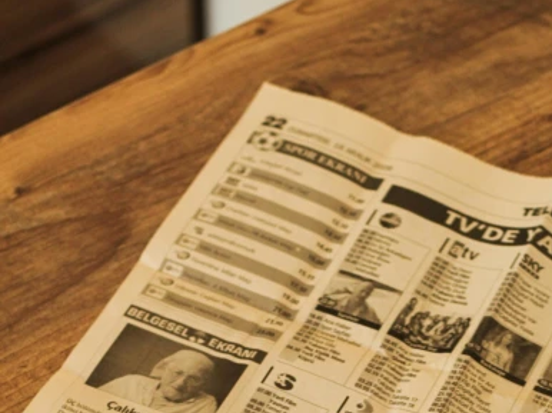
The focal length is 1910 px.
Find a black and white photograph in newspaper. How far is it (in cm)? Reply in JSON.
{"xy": [165, 375], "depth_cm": 88.8}
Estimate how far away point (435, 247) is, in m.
0.937
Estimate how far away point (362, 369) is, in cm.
89.6
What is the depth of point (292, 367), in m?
0.894
